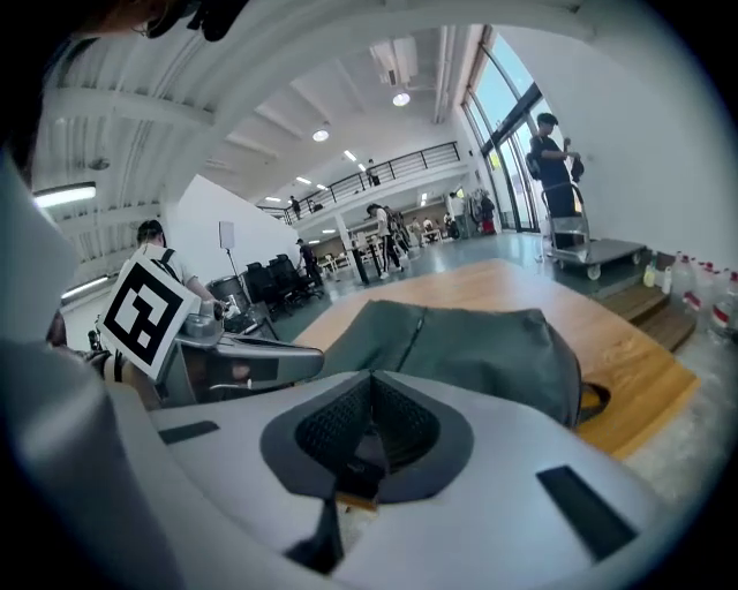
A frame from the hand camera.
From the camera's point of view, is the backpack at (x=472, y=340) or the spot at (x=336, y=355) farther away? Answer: the spot at (x=336, y=355)
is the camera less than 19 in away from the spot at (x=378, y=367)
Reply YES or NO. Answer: YES
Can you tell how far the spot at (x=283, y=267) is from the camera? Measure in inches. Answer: 135.0 in
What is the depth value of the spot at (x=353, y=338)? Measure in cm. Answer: 36.5 cm
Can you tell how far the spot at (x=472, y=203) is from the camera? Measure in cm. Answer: 504.0 cm
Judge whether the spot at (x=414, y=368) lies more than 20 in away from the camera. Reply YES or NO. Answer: NO
